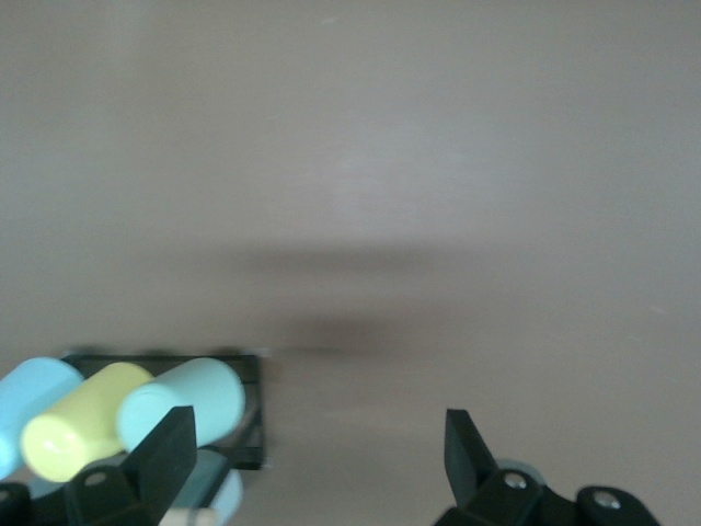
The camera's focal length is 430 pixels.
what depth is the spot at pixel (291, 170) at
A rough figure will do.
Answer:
44 cm
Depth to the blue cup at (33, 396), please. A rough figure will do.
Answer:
35 cm
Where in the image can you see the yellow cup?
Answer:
(82, 429)
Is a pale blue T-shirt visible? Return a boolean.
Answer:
false
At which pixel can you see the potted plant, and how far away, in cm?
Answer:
I can't find the potted plant in this picture.
